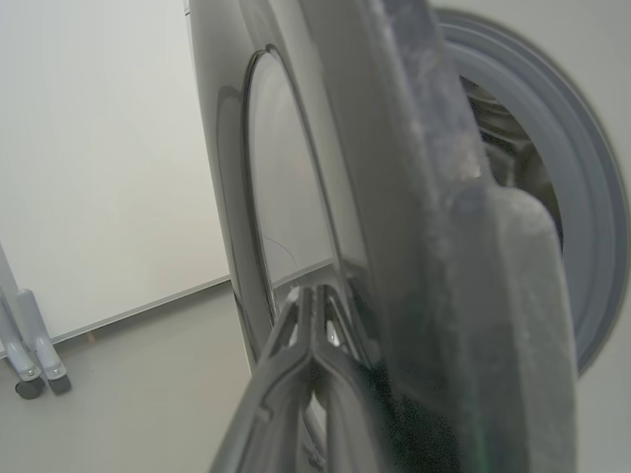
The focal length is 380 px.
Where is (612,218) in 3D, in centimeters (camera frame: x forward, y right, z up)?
(17.5, 13.7, 0.8)

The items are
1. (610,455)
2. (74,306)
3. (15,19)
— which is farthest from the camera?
(74,306)

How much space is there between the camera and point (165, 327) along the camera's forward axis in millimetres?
1164

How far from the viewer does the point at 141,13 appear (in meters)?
1.090

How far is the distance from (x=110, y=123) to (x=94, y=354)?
0.663 meters

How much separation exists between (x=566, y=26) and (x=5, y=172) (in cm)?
124.6

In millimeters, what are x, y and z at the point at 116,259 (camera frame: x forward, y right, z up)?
(1184, -626, -72)

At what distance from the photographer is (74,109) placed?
1.048 m

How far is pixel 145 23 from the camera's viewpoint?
1.101 metres

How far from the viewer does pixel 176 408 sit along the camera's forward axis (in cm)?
81.7

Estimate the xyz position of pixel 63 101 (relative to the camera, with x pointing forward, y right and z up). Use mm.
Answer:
(1027, -687, 367)

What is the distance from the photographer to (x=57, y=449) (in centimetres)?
72.9

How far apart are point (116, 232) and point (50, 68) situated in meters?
0.473

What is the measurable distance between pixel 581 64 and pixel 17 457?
103.0 centimetres

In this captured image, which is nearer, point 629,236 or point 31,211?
point 629,236

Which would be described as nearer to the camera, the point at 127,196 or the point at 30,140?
the point at 30,140

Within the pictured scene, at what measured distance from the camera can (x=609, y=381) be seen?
193 millimetres

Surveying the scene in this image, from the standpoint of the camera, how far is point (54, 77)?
3.300ft

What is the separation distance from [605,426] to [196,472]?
66.2cm

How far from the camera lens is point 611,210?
0.572 ft

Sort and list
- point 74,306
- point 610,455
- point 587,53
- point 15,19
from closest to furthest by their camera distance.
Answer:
point 587,53 < point 610,455 < point 15,19 < point 74,306

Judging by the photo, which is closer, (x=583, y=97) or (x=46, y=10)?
(x=583, y=97)

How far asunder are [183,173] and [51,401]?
2.382 ft
